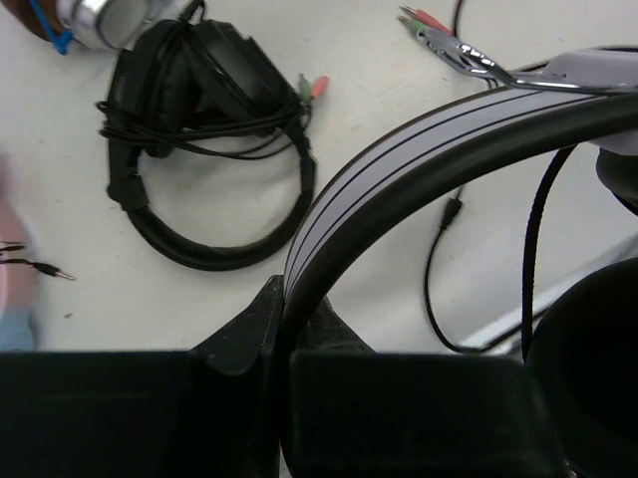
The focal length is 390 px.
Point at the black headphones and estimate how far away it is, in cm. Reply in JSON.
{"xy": [200, 79], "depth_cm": 25.7}
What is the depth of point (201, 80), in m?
0.26
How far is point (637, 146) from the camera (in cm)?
7.5
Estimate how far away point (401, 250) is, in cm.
34.1
